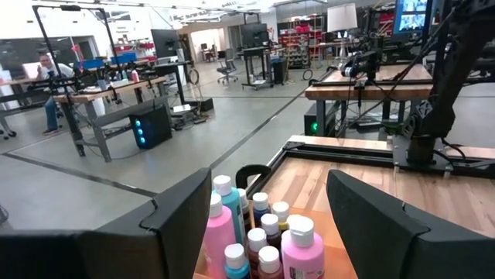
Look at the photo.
Operator: In gripper-forward terms, how far away is the bottles @ (x=263, y=233) from the tips? A rough figure will do. Say it as you would aloud.
Robot: Twenty centimetres.
